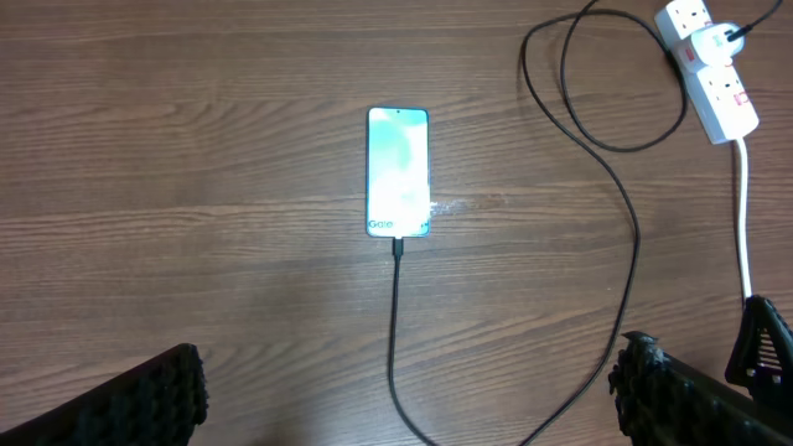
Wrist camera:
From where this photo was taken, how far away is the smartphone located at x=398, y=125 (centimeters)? 49
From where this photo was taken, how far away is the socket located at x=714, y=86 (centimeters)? 54
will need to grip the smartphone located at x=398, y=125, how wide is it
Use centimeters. 7
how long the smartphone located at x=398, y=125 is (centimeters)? 16
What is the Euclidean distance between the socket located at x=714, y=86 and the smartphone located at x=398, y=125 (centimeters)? 43
